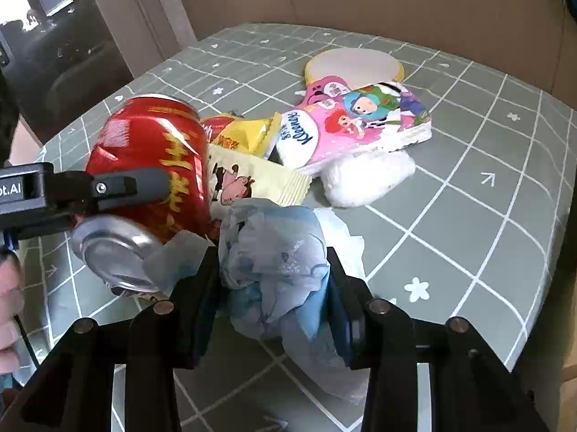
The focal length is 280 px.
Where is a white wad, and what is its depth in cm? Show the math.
Pixel: (366, 173)
Edges: (364, 153), (374, 201)
Size in pixels = √((374 − 364)² + (201 − 153)²) = 49 px
Real size ≈ 2.9 cm
Distance from the camera = focal length × real size / size in pixels = 280 × 2.9 / 49 = 16.6 cm
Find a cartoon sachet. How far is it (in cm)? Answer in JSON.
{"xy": [253, 182], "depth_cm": 16.0}
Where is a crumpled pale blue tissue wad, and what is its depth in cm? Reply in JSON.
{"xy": [271, 259], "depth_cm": 8.7}
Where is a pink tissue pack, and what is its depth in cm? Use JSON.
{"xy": [352, 128], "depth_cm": 17.3}
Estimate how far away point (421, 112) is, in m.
0.168
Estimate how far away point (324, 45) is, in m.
0.349
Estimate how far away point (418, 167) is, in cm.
17.2
